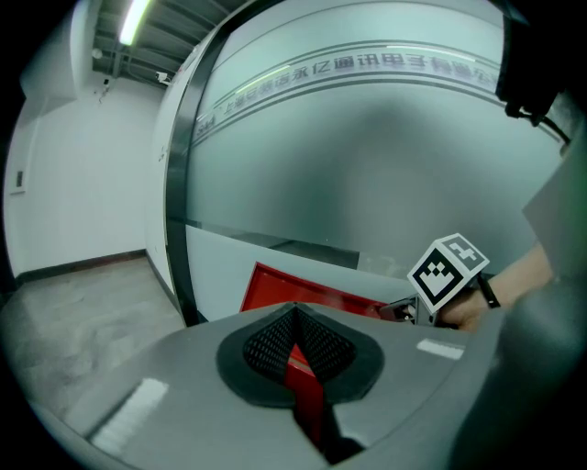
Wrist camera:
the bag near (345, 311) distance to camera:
not visible
